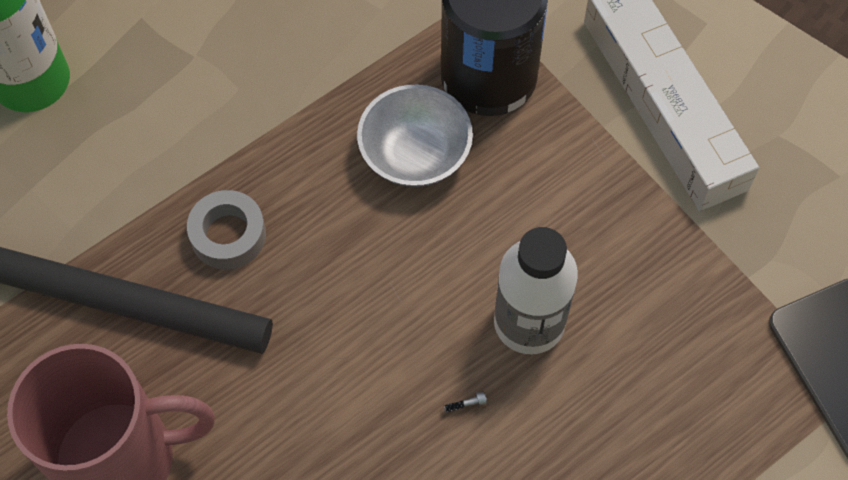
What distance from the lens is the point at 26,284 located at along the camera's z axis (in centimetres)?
93.6

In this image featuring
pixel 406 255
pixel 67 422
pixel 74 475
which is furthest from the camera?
pixel 406 255

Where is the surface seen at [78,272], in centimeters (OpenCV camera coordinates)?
(-24.0, 2.3, 93.5)

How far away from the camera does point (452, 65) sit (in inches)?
38.27

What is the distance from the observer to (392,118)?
1003 mm

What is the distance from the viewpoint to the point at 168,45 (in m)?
1.043

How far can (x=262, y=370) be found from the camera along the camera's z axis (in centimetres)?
92.9

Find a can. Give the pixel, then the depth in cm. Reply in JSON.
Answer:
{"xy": [491, 52], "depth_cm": 93.2}

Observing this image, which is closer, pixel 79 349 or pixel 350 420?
pixel 79 349

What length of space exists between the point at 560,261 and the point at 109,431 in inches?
12.88

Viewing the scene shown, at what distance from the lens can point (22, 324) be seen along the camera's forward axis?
0.944 meters

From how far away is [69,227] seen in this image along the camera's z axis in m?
0.977

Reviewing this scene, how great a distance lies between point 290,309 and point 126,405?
13.0 centimetres

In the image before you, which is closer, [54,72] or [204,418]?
[204,418]

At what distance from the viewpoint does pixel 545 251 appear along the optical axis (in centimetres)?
83.4

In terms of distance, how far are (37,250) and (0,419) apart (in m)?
0.127

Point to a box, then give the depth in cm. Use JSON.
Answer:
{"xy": [672, 100], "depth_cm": 97.7}

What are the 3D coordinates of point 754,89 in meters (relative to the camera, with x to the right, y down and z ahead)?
(0.252, -0.115, 1.024)

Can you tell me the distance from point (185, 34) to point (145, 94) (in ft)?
0.198
